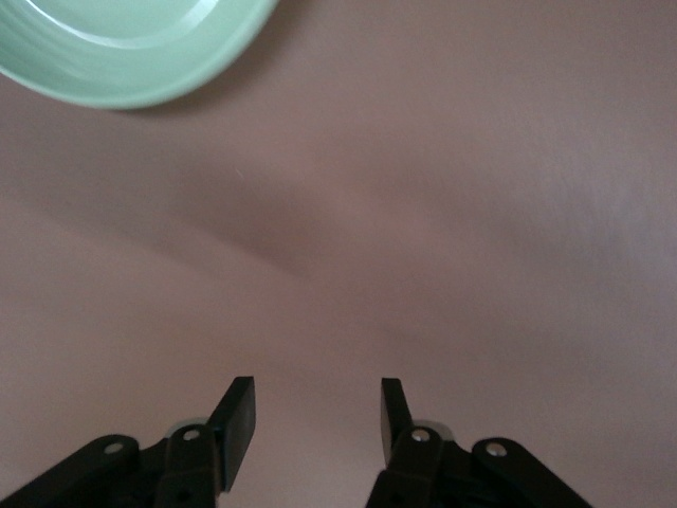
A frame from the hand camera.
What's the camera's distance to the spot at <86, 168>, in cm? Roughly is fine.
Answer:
Close to 24 cm.
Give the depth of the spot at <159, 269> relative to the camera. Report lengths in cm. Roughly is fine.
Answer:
It's about 26 cm away.
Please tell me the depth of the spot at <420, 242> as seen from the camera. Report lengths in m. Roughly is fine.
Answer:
Roughly 0.24 m from the viewpoint.
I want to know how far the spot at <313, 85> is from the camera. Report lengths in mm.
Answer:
Looks like 212 mm.
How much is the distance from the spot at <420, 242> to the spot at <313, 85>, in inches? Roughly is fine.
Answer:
Approximately 4 in.
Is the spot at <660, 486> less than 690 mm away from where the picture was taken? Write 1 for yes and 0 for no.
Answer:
1
